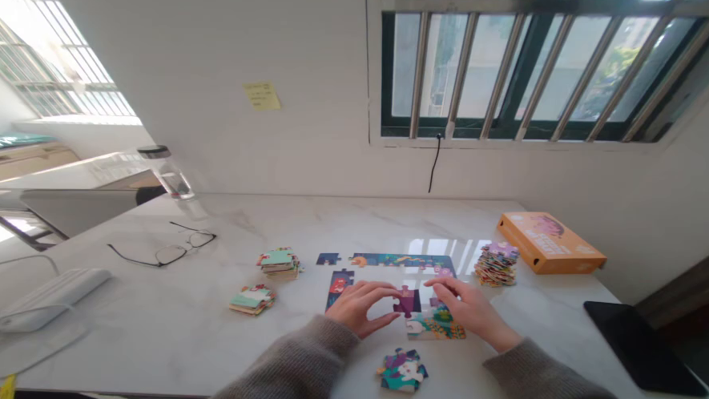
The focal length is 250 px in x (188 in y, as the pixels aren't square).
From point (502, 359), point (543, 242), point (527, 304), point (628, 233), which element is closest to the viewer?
point (502, 359)

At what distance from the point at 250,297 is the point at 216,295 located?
0.086m

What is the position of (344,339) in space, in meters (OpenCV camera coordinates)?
(-0.014, 0.246, 0.301)

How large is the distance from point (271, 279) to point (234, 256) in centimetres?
16.5

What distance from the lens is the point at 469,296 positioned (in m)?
0.326

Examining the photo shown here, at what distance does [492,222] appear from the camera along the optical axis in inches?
27.43

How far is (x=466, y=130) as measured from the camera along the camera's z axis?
84.1 cm

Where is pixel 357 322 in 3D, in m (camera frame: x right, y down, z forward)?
(0.002, 0.225, 0.317)

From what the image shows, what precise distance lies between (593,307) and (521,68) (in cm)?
82.7

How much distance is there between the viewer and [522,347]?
25.3cm

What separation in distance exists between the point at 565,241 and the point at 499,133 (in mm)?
518

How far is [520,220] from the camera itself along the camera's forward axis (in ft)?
1.936

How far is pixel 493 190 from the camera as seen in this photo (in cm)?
79.9

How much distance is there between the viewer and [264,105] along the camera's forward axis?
0.775 metres

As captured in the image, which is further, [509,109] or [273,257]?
[509,109]

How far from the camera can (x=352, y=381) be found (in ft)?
0.925

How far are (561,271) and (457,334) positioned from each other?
299mm

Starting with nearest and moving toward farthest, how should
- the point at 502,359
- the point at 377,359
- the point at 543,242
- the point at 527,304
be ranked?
the point at 502,359, the point at 377,359, the point at 527,304, the point at 543,242

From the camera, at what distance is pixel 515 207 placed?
782 millimetres

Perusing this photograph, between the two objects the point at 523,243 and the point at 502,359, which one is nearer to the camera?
the point at 502,359

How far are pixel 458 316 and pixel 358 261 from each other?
0.274m

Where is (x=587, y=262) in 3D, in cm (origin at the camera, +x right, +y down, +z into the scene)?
(47.1, 16.6, 43.5)

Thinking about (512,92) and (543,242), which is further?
(512,92)
